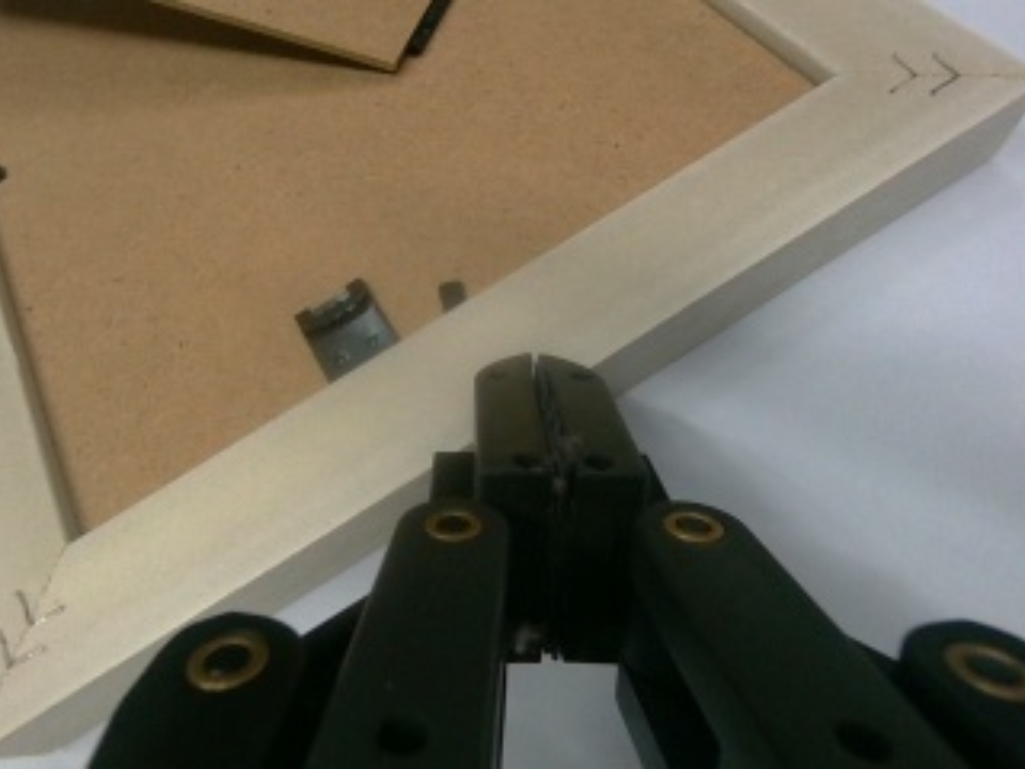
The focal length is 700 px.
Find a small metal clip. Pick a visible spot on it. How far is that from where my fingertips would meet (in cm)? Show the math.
Where the fingertips would meet: pixel (518, 424), depth ≈ 11.2 cm
Small metal clip: pixel (347, 328), depth ≈ 13.6 cm
Ahead = object depth - fingertip depth = 13.6 - 11.2 = 2.4 cm
Right of the fingertips ≈ -3.1 cm
Down from the fingertips ≈ -1.7 cm
Total distance = √(ahead² + right² + down²) = √(2.4² + (-3.1)² + (-1.7)²) = 4.3 cm
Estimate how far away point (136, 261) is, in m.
0.168
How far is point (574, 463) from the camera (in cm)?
7.5
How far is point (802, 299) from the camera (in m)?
0.127
